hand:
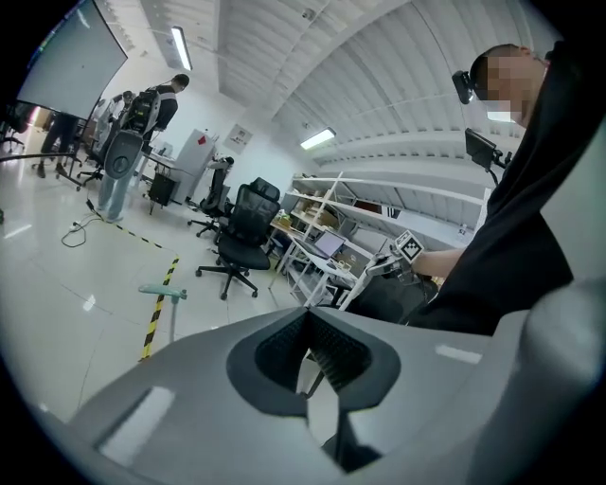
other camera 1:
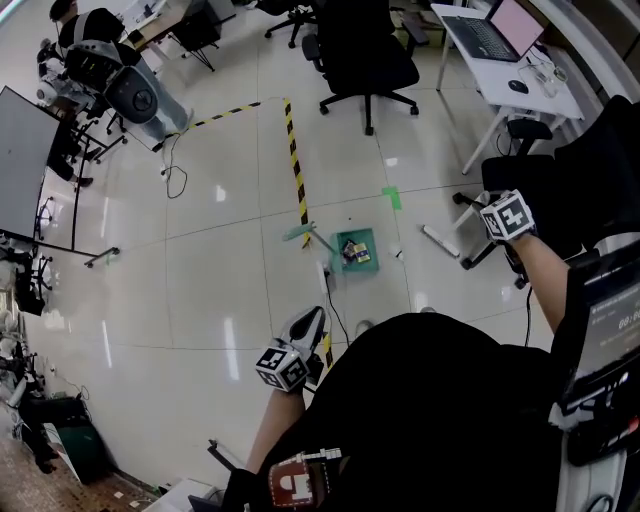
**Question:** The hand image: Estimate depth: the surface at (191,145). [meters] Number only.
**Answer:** 2.08

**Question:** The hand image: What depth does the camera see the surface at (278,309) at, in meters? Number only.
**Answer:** 1.50

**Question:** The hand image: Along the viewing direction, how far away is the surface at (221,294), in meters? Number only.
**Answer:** 1.20

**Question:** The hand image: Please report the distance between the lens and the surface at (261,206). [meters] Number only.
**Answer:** 1.57

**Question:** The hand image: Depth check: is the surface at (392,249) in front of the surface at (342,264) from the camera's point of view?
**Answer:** yes

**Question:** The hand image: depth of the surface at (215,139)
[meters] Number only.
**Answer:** 2.55

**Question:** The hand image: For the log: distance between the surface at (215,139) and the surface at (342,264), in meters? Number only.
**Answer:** 3.69

